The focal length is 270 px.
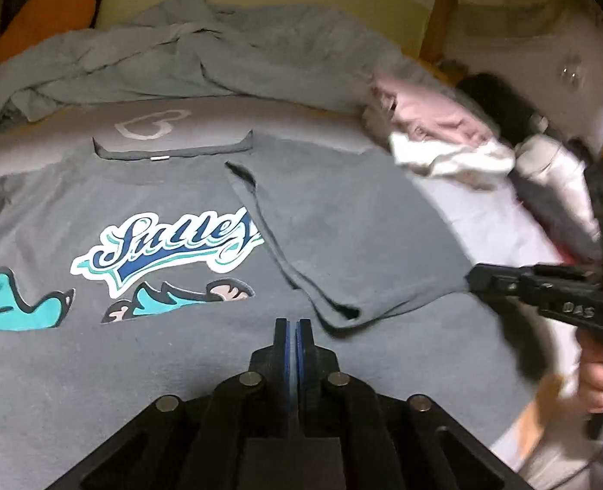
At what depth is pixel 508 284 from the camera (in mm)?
143

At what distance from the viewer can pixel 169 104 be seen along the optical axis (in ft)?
1.290

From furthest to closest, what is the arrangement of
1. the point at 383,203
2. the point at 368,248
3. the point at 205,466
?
the point at 383,203 > the point at 368,248 > the point at 205,466

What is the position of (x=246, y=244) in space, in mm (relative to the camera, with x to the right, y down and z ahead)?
(-35, 0, 165)

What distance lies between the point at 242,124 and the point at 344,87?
0.875 ft

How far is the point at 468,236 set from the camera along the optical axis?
0.243m

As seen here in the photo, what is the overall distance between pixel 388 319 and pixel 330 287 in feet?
0.127

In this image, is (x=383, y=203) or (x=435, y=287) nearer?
(x=435, y=287)

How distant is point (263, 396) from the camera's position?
7.0 centimetres

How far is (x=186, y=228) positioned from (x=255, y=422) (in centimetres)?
13.4

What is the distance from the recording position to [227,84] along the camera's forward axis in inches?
17.36

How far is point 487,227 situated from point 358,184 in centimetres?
18.7

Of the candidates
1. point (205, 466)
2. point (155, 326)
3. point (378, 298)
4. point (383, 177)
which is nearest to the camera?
point (205, 466)

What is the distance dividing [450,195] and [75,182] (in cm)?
42.2

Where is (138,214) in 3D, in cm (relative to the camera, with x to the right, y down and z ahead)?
(-11.5, -2.3, 16.3)

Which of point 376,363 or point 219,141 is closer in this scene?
point 376,363

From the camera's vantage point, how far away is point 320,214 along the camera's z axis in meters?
0.196

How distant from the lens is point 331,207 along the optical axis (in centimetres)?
20.5

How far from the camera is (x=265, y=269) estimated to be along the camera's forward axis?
0.153m

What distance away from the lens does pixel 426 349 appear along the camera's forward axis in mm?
129

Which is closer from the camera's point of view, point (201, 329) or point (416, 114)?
point (201, 329)

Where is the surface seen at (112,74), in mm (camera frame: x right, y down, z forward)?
(-403, -380, 379)
